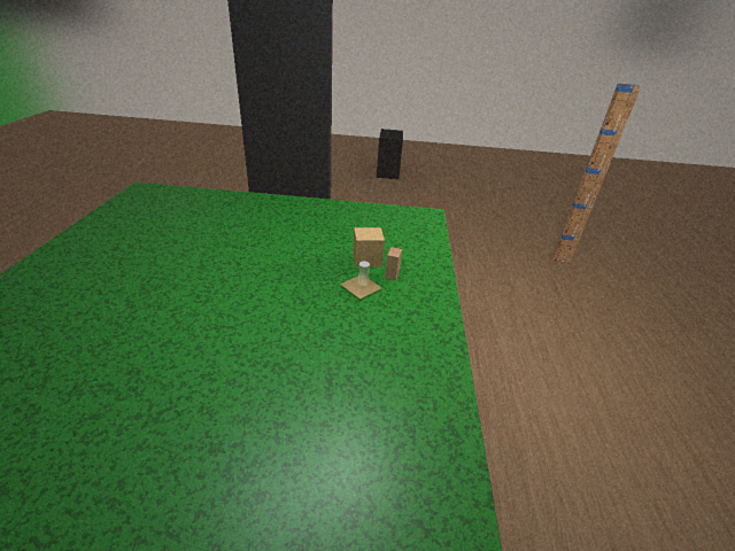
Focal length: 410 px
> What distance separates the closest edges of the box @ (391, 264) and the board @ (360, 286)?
~4 cm
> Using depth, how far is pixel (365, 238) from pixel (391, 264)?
~10 cm
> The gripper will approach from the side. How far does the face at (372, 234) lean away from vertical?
~89 degrees
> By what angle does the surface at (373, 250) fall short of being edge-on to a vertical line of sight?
~0 degrees
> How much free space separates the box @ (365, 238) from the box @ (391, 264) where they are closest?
~2 cm
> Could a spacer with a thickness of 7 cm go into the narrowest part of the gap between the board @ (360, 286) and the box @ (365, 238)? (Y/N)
N
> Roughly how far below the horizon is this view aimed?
~35 degrees
